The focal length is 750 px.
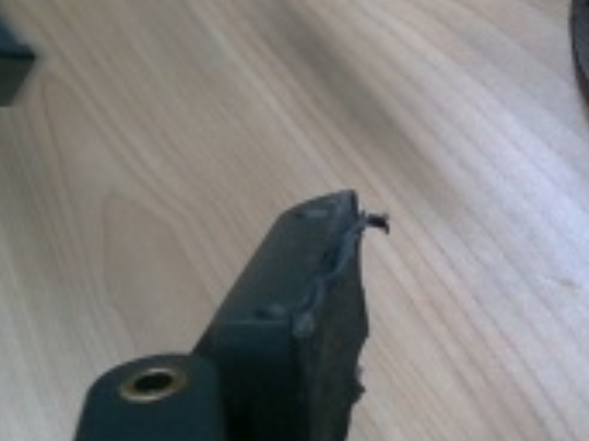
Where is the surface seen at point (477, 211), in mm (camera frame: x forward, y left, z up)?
(183, -46, 2)

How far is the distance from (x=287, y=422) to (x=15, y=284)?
6.72 inches

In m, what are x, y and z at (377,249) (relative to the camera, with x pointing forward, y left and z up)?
(0.188, -0.021, -0.007)

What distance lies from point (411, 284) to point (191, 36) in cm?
11.8

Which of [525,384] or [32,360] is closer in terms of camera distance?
[525,384]

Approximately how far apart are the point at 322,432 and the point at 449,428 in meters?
0.093

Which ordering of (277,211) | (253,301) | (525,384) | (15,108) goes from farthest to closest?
(15,108), (277,211), (525,384), (253,301)

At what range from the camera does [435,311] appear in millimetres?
175

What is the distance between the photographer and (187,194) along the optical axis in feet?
0.719

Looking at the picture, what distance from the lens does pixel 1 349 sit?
0.713 feet

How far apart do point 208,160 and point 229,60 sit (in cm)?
3.6

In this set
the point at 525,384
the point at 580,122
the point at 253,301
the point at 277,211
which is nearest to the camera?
the point at 253,301

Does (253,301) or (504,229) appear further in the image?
(504,229)

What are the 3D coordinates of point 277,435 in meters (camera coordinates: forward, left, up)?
(0.073, 0.001, -0.020)

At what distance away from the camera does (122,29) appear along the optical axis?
26.3cm

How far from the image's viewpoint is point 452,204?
0.610 feet

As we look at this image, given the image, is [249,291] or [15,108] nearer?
[249,291]

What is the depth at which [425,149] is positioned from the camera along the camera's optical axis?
197 mm

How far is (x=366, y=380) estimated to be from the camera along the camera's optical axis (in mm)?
173

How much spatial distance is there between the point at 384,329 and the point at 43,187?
0.385 ft

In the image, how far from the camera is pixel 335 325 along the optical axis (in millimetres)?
81

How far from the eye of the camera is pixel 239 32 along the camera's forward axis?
0.243 m
